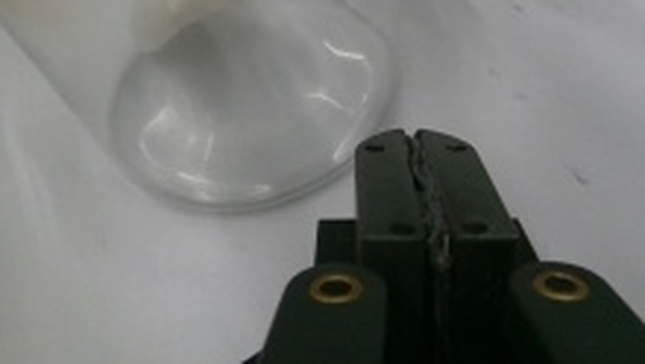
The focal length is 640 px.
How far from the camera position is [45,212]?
15.5cm

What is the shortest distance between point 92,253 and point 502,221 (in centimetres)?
10.3

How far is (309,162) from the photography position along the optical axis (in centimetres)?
14.3

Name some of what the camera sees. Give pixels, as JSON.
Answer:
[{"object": "jar", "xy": [177, 7]}]

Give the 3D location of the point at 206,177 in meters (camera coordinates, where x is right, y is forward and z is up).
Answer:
(-0.025, 0.141, 0.001)

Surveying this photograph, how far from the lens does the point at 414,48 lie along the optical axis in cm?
16.4

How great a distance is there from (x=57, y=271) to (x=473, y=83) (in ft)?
0.349

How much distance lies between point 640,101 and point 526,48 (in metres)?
0.030

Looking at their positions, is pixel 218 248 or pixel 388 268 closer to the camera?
pixel 388 268

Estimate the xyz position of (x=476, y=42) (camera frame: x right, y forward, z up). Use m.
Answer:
(0.040, 0.161, 0.036)

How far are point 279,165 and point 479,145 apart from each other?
4.7cm

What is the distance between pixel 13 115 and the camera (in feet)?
0.558

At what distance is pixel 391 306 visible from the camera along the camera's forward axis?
7.7cm

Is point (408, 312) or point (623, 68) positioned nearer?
point (408, 312)

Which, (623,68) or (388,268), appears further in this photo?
(623,68)

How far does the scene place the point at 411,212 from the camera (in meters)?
0.081

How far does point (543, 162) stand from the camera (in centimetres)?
14.2

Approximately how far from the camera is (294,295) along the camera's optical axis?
70mm
